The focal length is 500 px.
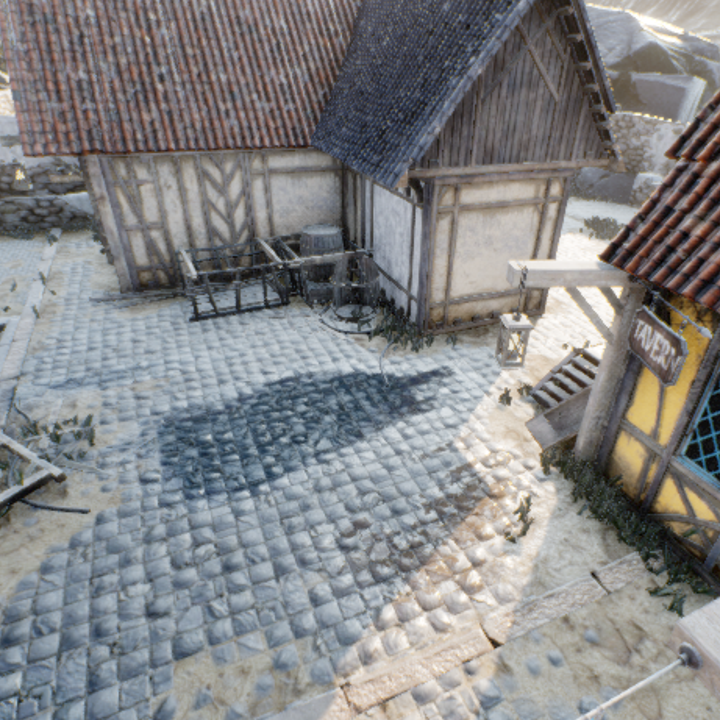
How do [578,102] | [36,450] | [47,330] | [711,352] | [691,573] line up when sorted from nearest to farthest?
[711,352] < [691,573] < [36,450] < [578,102] < [47,330]

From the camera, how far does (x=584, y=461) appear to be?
20.8ft

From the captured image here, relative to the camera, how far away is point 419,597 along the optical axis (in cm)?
503

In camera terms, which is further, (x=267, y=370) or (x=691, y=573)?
(x=267, y=370)

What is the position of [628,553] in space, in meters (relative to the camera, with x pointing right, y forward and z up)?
(3.08, 5.41, -2.22)

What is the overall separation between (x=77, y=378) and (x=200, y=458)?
10.6 feet

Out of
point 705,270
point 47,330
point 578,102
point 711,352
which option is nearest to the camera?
point 705,270

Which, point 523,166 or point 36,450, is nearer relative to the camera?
point 36,450

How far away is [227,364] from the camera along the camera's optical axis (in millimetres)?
9049

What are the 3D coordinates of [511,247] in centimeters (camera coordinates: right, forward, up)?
(298, 966, 217)

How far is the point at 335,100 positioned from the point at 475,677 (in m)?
11.1

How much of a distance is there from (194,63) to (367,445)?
921 centimetres

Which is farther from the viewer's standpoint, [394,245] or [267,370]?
[394,245]

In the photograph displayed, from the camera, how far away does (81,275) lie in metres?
12.7

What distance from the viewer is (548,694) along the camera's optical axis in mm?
4178

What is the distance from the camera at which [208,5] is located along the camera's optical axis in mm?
11614

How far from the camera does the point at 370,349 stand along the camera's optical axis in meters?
9.51

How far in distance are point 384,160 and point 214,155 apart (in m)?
4.40

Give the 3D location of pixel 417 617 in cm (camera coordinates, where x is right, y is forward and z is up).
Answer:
(59, 484, -258)

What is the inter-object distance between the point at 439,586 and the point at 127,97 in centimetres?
1070

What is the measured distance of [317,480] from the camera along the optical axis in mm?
6531

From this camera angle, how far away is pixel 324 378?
8.63 meters

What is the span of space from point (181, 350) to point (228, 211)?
12.2 feet
